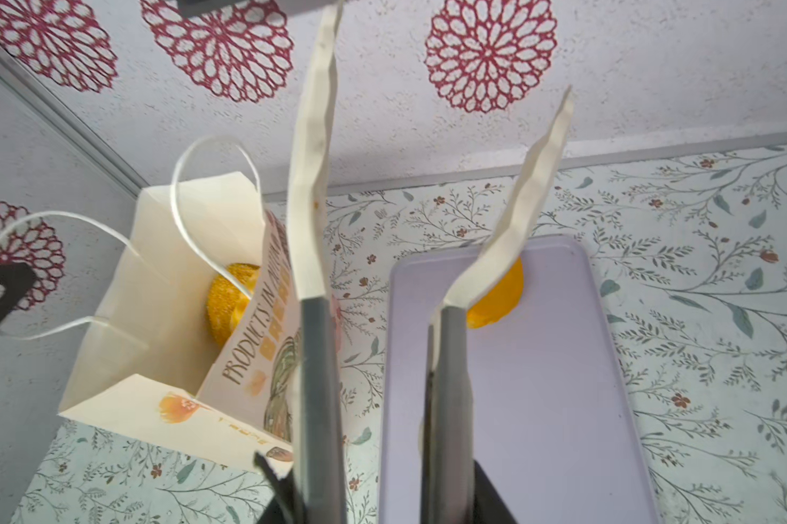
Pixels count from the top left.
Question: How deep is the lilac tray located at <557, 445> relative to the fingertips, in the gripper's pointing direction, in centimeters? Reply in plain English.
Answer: The lilac tray located at <557, 445> lies ahead of the gripper tips, along the gripper axis, by 20.0cm.

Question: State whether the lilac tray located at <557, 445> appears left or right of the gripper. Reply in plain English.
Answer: Measured against the claw, the lilac tray located at <557, 445> lies right.

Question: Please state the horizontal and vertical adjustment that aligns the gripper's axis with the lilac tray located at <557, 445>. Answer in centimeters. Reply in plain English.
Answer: The alignment correction needed for the lilac tray located at <557, 445> in the gripper's own frame is 18.2cm right and 23.4cm down.

